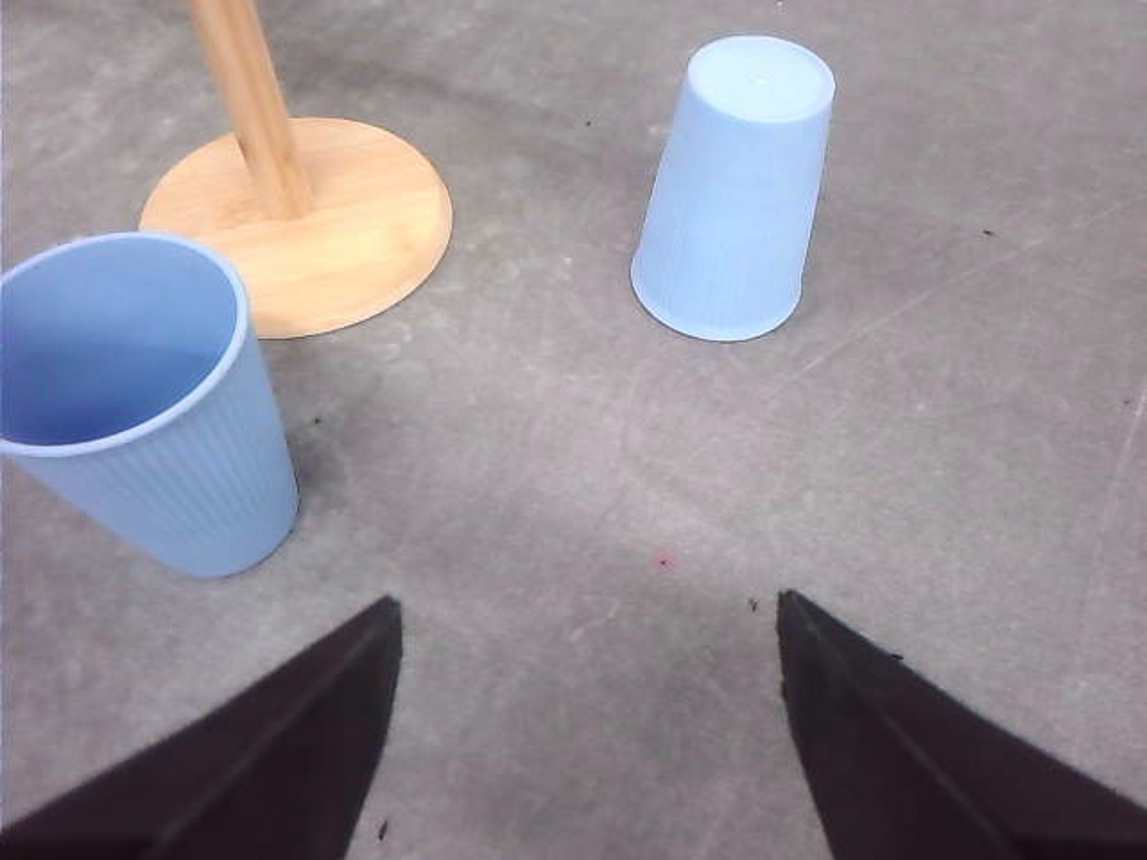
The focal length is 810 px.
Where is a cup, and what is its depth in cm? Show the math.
Pixel: (137, 402)
Edge pixels: (91, 239), (173, 569)
Size in pixels = sqrt((173 - 91)**2 + (569 - 239)**2) = 340 px
Physical size ~ 11.3 cm
Depth = focal length * physical size / size in pixels = 810 * 11.3 / 340 = 26.9 cm
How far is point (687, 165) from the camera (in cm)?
32.6
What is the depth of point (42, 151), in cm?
43.8
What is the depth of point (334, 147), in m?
0.427
